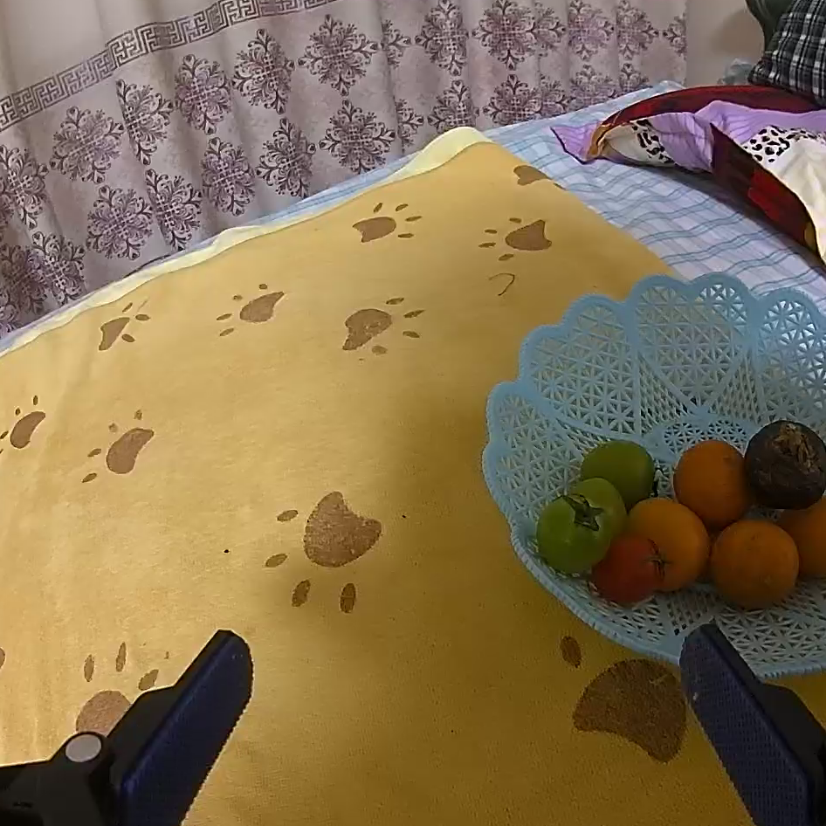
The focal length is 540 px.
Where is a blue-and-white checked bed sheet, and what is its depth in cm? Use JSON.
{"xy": [691, 216], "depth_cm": 42.8}
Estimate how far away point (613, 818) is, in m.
0.158
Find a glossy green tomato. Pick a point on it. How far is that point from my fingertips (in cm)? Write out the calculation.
Where the fingertips would meet: pixel (465, 619), depth ≈ 13.1 cm
Glossy green tomato: pixel (619, 460), depth ≈ 23.4 cm
Ahead = object depth - fingertip depth = 23.4 - 13.1 = 10.3 cm
Right of the fingertips ≈ 6.9 cm
Down from the fingertips ≈ -4.3 cm
Total distance = √(ahead² + right² + down²) = √(10.3² + 6.9² + (-4.3)²) = 13.1 cm
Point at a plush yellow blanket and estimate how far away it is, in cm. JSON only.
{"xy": [450, 788], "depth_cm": 17.8}
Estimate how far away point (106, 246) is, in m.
0.696
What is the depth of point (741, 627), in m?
0.189
